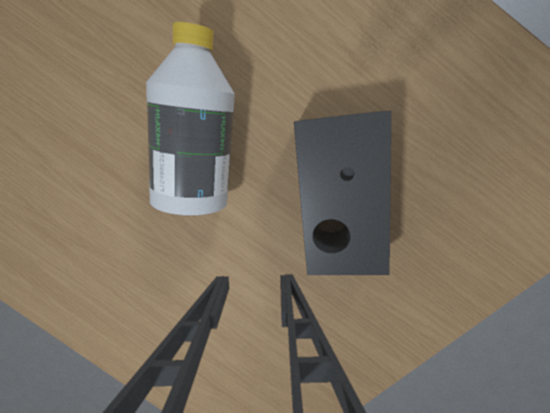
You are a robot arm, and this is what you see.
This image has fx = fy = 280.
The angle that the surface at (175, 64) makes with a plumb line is 52 deg.
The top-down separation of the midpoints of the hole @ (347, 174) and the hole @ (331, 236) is 54 millimeters.
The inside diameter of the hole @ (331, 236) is 32 millimeters.
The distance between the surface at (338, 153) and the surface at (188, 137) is 113 millimeters.
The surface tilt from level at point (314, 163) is 0 deg.
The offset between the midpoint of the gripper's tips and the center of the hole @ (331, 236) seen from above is 50 millimeters.
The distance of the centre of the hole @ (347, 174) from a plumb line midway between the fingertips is 44 millimeters.
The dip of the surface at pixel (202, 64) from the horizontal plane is 56 deg.
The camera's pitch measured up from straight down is 21 deg.
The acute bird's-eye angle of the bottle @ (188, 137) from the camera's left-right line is 83 deg.
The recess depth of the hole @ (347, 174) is 6 millimeters.
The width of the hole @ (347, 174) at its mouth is 11 millimeters.
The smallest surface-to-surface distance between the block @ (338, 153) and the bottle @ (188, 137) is 53 millimeters.
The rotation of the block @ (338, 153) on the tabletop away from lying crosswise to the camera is 84 deg.
